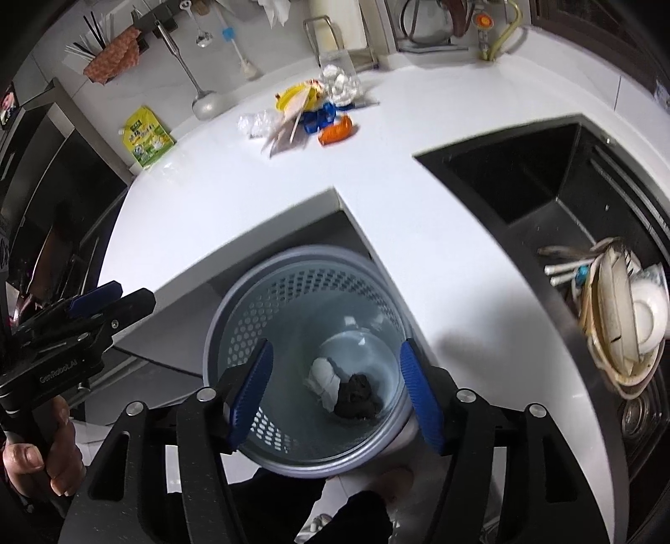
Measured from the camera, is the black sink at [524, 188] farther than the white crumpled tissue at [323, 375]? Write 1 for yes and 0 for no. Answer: 0
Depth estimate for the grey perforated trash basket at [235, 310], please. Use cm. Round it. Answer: 33 centimeters
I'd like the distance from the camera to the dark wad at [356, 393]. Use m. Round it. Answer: 0.43 meters
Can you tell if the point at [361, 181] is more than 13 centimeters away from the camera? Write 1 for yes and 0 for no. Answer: 1
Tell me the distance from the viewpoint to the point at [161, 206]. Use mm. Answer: 379 millimeters
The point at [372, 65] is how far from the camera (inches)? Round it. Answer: 17 inches
